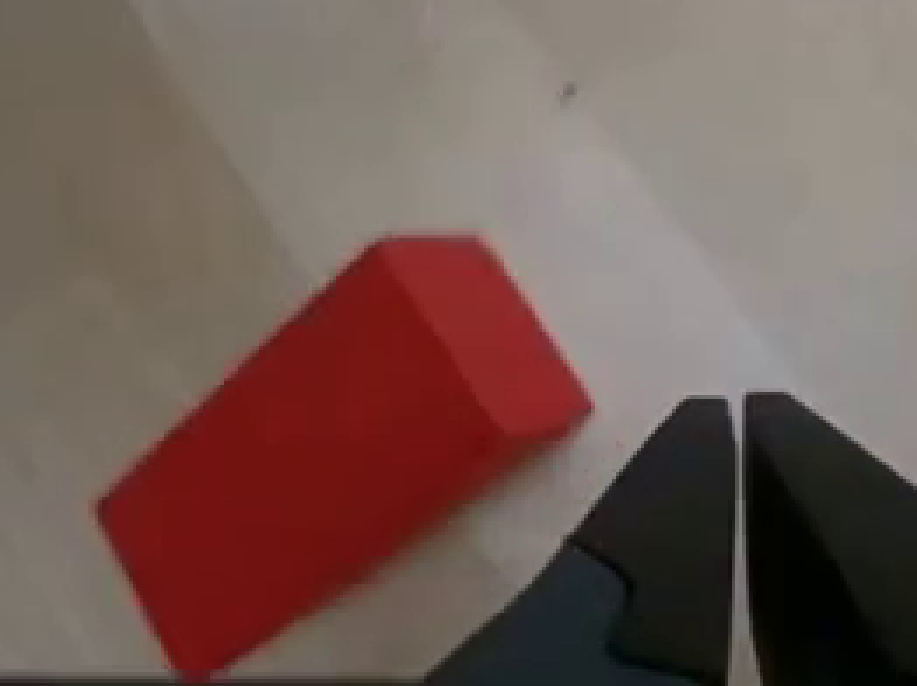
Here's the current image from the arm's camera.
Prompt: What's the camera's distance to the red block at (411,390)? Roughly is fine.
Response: 0.13m

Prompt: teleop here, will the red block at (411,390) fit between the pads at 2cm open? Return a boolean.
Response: false

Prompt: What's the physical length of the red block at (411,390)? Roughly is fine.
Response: 0.06m

